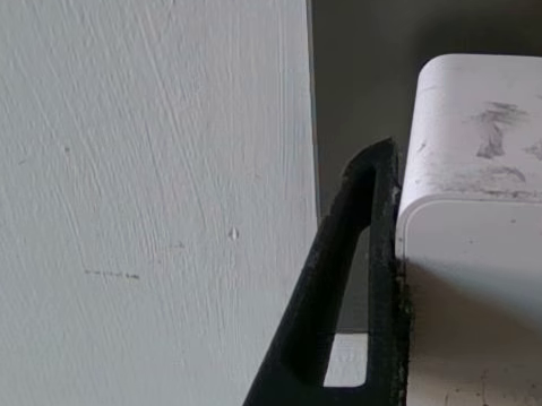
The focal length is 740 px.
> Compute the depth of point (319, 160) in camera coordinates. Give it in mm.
152 millimeters.
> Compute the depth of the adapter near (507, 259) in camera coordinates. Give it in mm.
96 millimeters.
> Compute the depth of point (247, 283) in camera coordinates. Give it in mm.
185 millimeters.
